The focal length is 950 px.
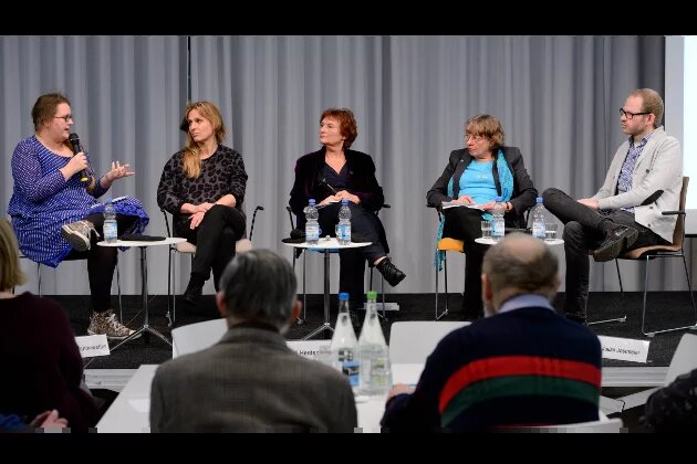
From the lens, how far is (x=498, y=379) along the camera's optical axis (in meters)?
1.97

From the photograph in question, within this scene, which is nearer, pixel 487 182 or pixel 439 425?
pixel 439 425

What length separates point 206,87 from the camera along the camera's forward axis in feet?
23.0

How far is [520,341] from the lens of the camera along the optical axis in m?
1.99

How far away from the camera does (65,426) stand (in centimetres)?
229

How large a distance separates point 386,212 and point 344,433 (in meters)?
5.32

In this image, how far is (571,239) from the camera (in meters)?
5.44

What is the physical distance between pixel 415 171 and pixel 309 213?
1.63 metres

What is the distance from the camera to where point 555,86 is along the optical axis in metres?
7.10

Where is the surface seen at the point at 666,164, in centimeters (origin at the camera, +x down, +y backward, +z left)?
(-39, -541, -180)

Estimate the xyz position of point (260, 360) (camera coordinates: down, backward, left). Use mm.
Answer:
(255, -1889, 174)

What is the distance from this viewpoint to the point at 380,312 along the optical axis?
20.1ft

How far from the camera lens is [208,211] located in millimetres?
5527

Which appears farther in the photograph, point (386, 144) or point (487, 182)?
point (386, 144)

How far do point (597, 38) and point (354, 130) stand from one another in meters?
2.21

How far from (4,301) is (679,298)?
5.46 m

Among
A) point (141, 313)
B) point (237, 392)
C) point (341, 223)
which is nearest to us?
point (237, 392)

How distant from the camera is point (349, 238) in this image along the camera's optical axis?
5.12 metres

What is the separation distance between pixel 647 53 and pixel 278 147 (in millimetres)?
2835

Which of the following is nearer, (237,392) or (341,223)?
(237,392)

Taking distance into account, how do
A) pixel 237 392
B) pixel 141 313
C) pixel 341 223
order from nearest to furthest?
1. pixel 237 392
2. pixel 341 223
3. pixel 141 313

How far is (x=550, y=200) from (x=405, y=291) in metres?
1.93

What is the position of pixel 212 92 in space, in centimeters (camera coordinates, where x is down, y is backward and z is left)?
(-103, -702, 100)
